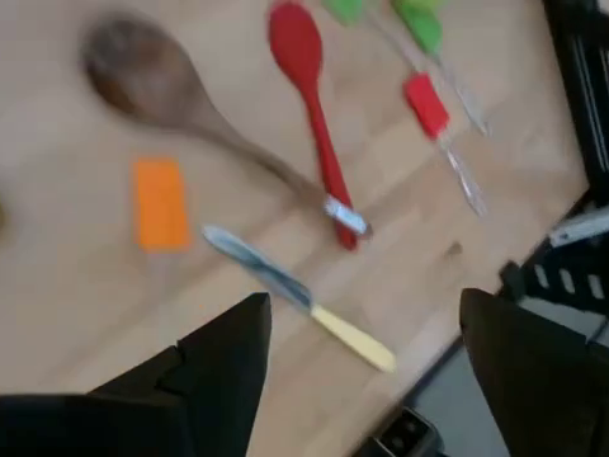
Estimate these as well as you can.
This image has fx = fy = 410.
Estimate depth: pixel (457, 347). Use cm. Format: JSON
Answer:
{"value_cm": 42.6}
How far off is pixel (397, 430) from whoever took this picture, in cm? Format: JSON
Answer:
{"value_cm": 36.9}
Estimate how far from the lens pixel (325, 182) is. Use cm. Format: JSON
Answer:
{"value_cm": 32.9}
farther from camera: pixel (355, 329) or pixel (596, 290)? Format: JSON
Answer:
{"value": "pixel (596, 290)"}
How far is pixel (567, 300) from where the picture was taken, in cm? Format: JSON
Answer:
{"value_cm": 65.2}
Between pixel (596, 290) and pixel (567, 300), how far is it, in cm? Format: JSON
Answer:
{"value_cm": 5.5}
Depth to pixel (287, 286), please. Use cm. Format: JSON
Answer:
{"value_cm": 32.2}
